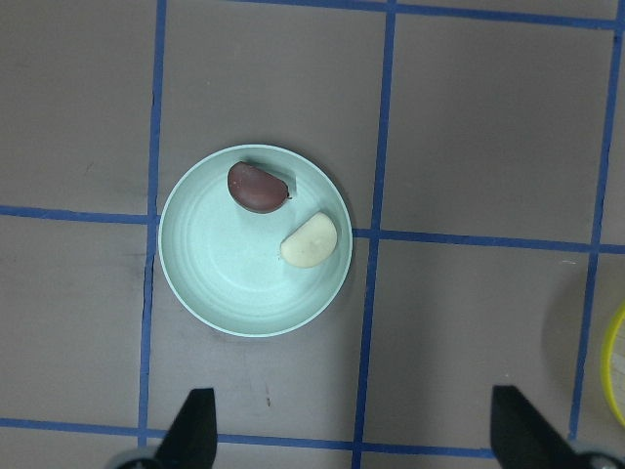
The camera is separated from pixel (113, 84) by 48.2cm.
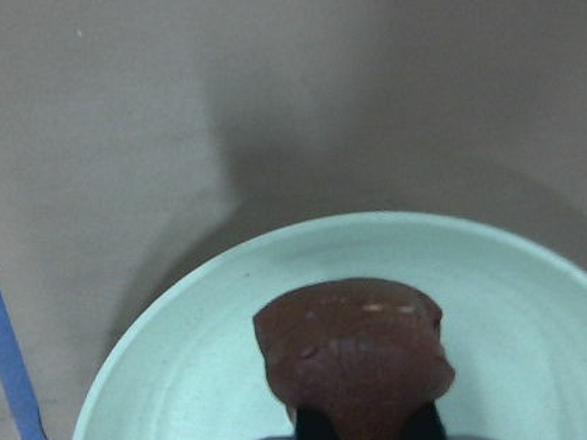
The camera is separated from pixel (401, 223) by 18.4cm.
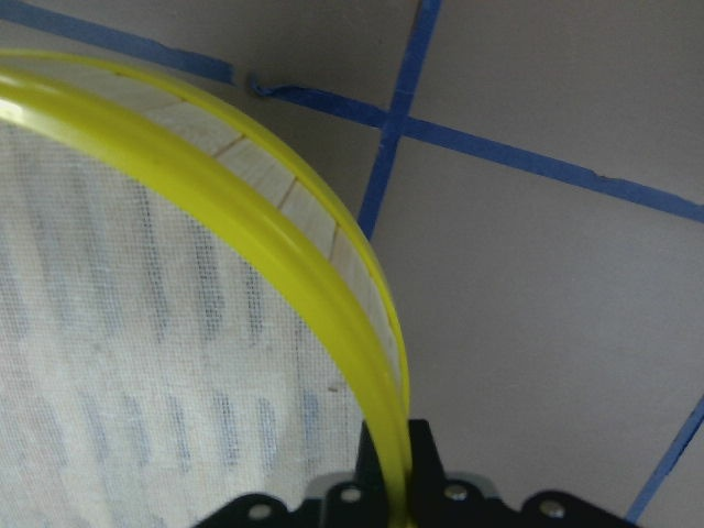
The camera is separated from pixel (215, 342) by 17.2cm.
